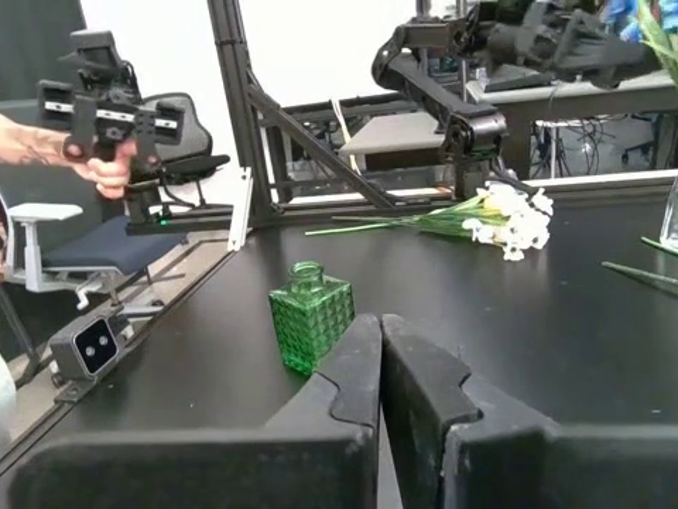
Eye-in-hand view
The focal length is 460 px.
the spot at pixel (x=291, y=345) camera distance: 394 mm
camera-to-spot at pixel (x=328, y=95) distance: 3293 mm
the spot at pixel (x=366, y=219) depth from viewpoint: 765 mm
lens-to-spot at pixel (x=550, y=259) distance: 542 mm
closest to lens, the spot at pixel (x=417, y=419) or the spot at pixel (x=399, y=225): the spot at pixel (x=417, y=419)
